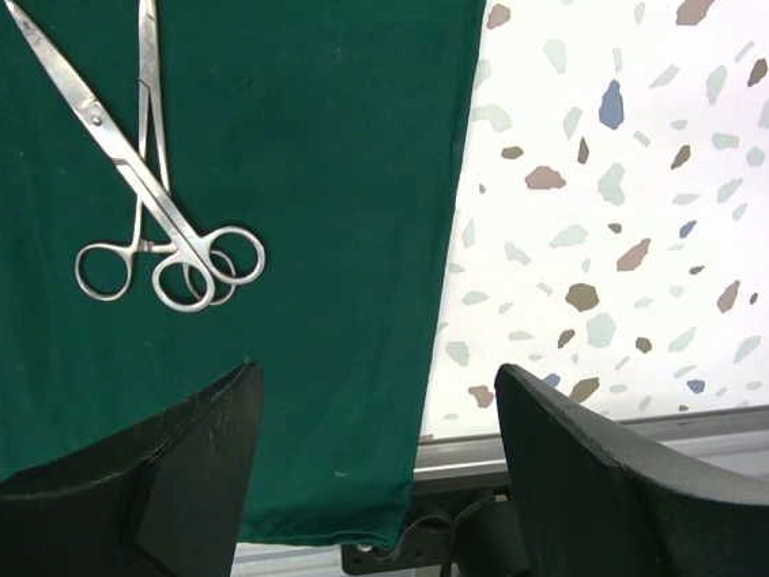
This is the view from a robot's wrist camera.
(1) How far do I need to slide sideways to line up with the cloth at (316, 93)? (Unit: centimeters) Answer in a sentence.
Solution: The off-center distance of the cloth at (316, 93) from the gripper centerline is 2.7 centimeters to the left.
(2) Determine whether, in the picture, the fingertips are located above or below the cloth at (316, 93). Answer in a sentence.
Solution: The fingertips appear below the cloth at (316, 93) in the picture.
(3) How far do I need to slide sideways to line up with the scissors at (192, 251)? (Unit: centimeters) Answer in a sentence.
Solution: The off-center distance of the scissors at (192, 251) from the gripper centerline is 8.6 centimeters to the left.
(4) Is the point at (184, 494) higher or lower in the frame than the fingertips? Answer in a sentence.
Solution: In the frame, the point at (184, 494) appears lower than the fingertips.
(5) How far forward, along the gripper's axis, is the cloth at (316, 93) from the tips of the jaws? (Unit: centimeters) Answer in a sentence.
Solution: The axial distance from the jaws to the cloth at (316, 93) is 13.1 centimeters.
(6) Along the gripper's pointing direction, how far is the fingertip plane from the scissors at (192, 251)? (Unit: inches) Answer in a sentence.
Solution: Along the gripper's pointing direction, the scissors at (192, 251) lies ahead of the fingertips by 3.8 inches.
